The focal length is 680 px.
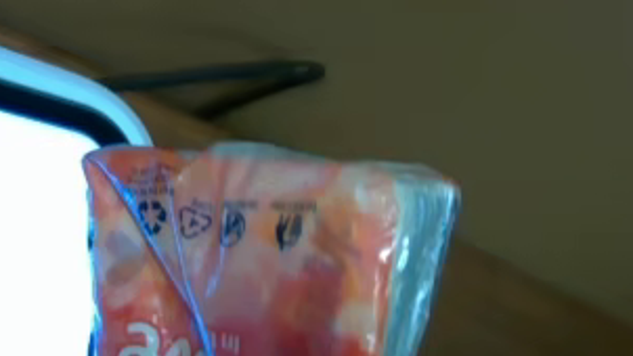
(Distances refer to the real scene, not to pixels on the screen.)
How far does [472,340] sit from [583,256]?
9.6 cm

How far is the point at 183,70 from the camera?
0.275 meters

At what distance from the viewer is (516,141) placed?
31.2 centimetres

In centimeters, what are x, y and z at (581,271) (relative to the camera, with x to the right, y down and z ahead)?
(16.7, 5.9, 42.7)

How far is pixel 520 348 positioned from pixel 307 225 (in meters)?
0.346

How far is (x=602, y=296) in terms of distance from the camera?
0.458 metres

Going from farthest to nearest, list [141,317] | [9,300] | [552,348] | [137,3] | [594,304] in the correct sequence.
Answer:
1. [594,304]
2. [552,348]
3. [137,3]
4. [9,300]
5. [141,317]

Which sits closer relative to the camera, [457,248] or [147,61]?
[147,61]

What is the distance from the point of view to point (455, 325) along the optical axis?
36.2 cm

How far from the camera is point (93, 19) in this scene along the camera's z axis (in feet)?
0.838

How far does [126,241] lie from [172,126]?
0.199m

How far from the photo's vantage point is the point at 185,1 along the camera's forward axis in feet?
0.811

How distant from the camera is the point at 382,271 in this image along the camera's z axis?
8.5cm

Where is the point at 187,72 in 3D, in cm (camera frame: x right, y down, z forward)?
(-5.1, -4.1, 27.5)

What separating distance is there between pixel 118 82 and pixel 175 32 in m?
0.034

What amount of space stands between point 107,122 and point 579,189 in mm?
260

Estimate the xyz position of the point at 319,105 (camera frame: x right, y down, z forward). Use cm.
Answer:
(0.1, -3.0, 29.4)

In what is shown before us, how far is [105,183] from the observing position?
0.313ft

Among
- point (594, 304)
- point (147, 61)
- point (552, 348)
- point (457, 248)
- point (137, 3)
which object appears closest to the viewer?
point (137, 3)

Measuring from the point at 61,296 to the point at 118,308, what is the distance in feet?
0.192

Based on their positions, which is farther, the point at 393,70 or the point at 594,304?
the point at 594,304

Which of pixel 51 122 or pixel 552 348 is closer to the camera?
pixel 51 122

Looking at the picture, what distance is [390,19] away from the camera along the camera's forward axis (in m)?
0.252
